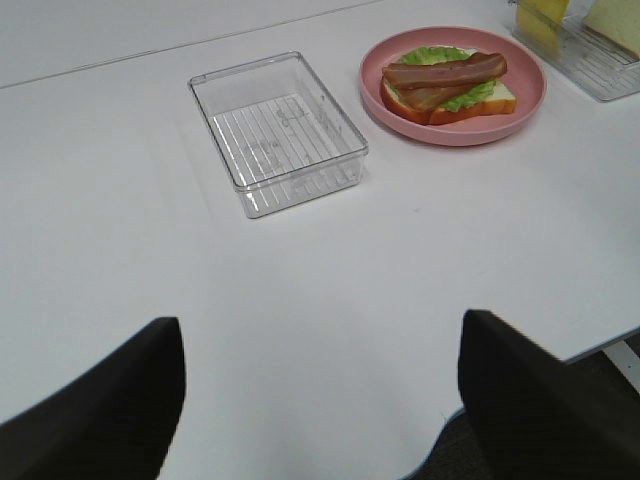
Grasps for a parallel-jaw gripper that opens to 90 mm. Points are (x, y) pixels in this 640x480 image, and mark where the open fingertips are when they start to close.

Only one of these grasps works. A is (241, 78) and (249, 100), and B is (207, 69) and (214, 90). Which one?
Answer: A

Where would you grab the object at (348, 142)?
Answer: [[300, 111], [342, 102]]

